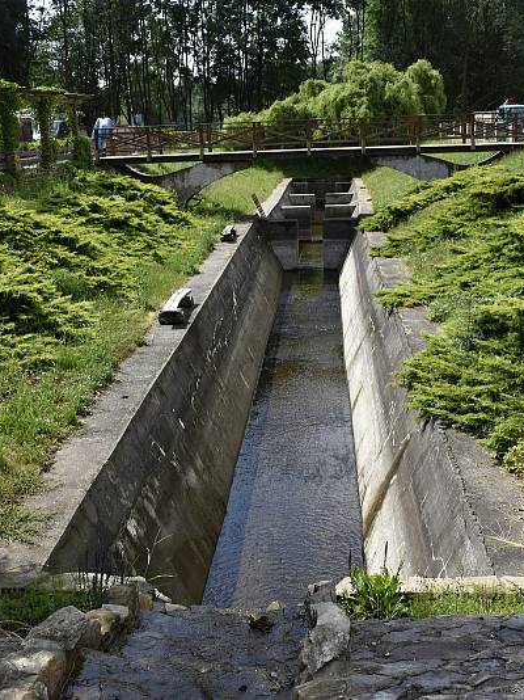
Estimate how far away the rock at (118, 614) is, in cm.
638.3
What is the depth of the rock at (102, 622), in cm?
615.6
